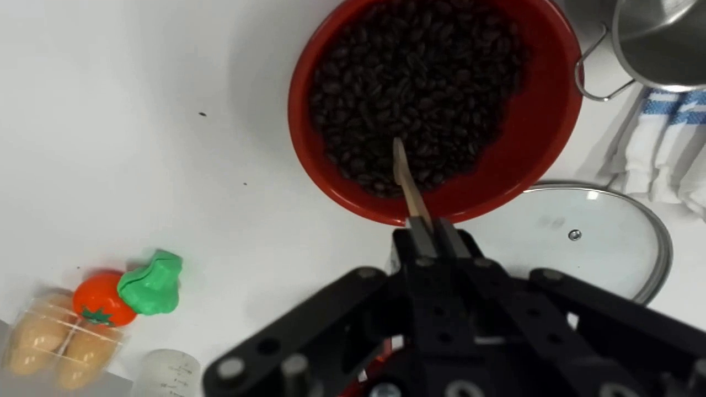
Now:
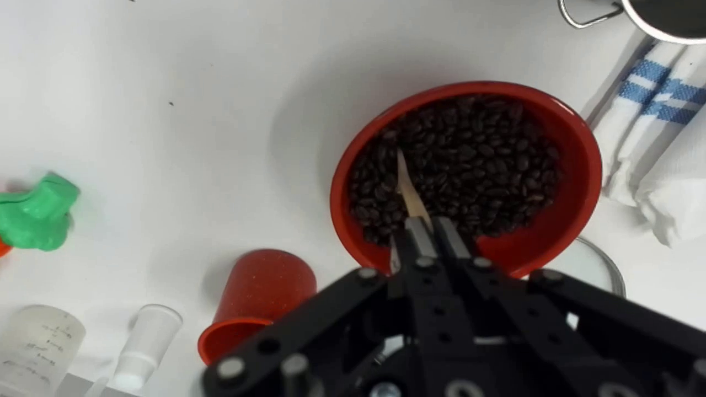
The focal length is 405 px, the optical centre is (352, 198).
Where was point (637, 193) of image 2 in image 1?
[679, 192]
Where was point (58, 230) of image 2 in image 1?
[173, 295]
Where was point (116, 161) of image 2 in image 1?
[208, 233]
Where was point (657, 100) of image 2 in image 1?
[683, 110]
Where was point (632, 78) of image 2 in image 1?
[653, 97]
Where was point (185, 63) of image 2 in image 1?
[252, 152]
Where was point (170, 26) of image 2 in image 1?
[236, 127]
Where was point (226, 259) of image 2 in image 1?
[308, 295]
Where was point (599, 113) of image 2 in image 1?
[628, 128]
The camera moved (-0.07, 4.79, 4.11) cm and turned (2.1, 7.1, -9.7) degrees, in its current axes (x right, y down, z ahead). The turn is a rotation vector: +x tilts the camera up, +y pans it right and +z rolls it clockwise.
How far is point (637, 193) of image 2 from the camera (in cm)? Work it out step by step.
Match in image 1: (679, 192)
Lens distortion: small
With the camera's turn undone = (679, 192) rotated by (-2.1, -7.1, 9.7) degrees = (600, 253)
Disparity in y = 253 − 193 = 60 px
Pixels from centre = 253 − 198 = 55 px
Depth = (focal length × move down − pixels from centre × move ahead) ÷ disparity = (405 × 4.79 − 55 × 4.11) ÷ 60 = (1939.95 − 226.05) ÷ 60 = 1713.9 ÷ 60 = 28.6 cm
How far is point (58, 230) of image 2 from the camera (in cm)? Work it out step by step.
Match in image 1: (173, 295)
Lens distortion: small
With the camera's turn undone = (173, 295) rotated by (-2.1, -7.1, 9.7) degrees = (91, 279)
Disparity in y = 279 − 230 = 49 px
Pixels from centre = 279 − 198 = 81 px
Depth = (focal length × move down − pixels from centre × move ahead) ÷ disparity = (405 × 4.79 − 81 × 4.11) ÷ 49 = (1939.95 − 332.91) ÷ 49 = 1607.04 ÷ 49 = 32.8 cm
